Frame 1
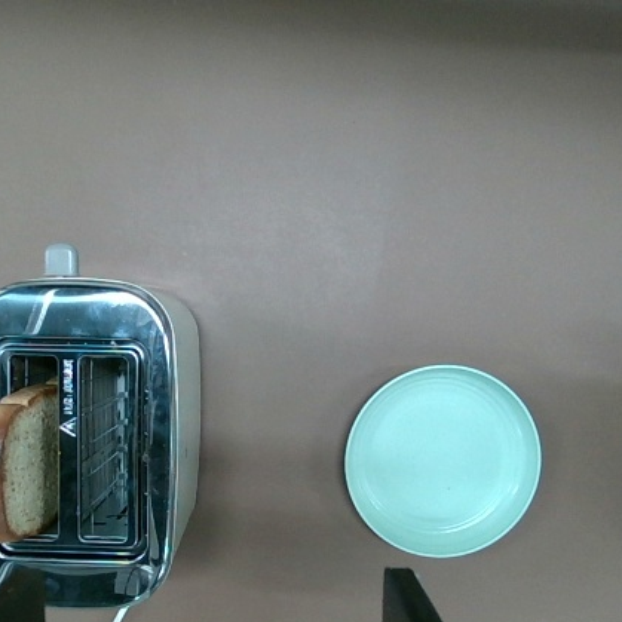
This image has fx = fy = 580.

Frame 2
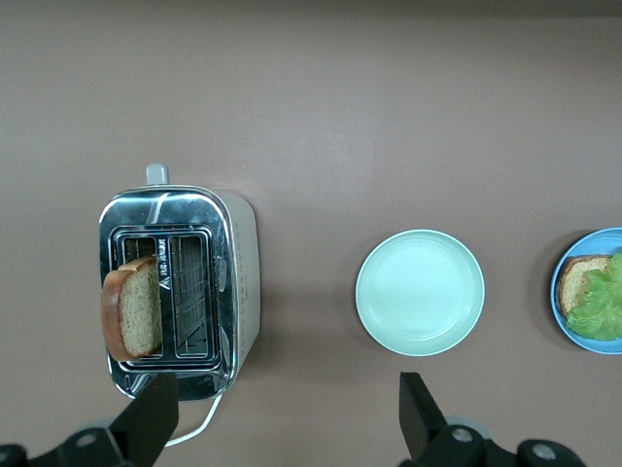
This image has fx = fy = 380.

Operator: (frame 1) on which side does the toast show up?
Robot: left
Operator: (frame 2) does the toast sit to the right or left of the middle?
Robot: right
